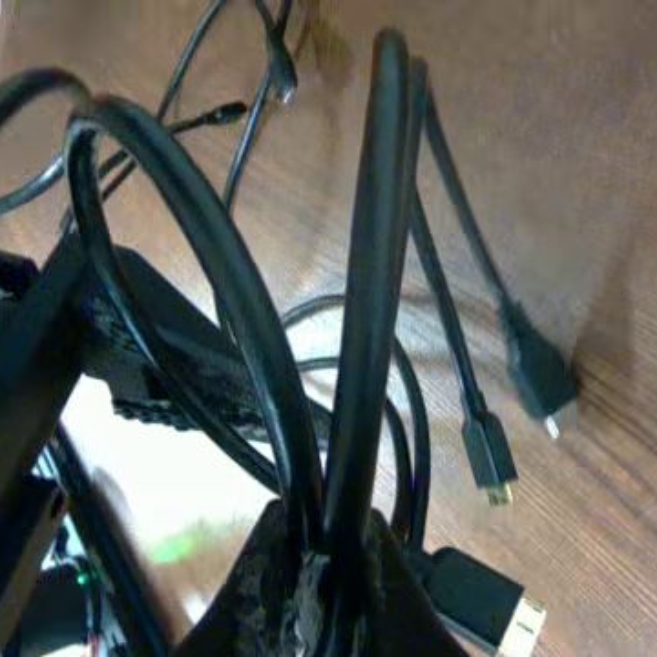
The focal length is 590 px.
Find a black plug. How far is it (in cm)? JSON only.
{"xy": [539, 367], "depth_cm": 22.7}
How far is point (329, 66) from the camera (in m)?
0.318
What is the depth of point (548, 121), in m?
0.232
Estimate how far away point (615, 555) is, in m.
0.214
